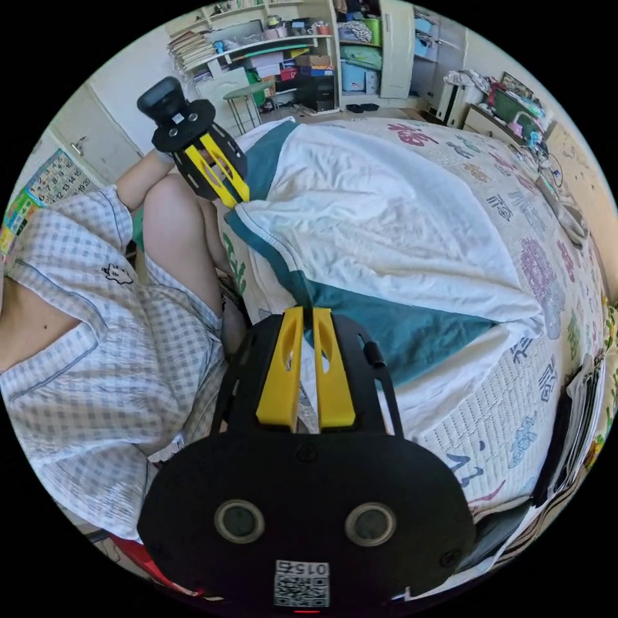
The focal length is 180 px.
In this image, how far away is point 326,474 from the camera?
38 mm

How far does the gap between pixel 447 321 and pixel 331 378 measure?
0.454ft

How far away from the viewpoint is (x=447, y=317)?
141 millimetres

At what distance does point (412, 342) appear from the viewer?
0.460 ft

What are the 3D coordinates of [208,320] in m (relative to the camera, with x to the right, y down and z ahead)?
(-0.228, 0.017, 0.374)

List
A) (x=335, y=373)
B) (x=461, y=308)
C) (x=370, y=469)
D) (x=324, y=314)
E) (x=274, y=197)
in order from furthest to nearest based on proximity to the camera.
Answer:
1. (x=274, y=197)
2. (x=461, y=308)
3. (x=324, y=314)
4. (x=335, y=373)
5. (x=370, y=469)

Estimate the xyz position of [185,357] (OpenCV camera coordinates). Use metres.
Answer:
(-0.212, 0.077, 0.262)

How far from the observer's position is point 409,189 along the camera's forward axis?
179 millimetres

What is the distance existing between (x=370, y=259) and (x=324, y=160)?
0.167 metres

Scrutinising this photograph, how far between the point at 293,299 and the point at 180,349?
0.777 ft

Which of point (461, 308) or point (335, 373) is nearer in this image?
point (335, 373)

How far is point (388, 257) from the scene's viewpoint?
16.2cm

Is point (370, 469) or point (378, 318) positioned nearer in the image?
point (370, 469)

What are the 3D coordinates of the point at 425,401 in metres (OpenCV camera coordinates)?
(0.103, 0.078, 0.128)

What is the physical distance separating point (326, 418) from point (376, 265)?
144 millimetres

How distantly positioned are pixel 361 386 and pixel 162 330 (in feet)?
1.057

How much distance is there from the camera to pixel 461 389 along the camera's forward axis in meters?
0.125

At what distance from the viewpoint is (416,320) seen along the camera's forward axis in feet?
0.474

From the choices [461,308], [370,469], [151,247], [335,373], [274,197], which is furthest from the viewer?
[151,247]

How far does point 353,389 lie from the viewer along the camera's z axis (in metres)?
0.067

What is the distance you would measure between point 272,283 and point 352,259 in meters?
0.082

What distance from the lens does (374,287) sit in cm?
15.6
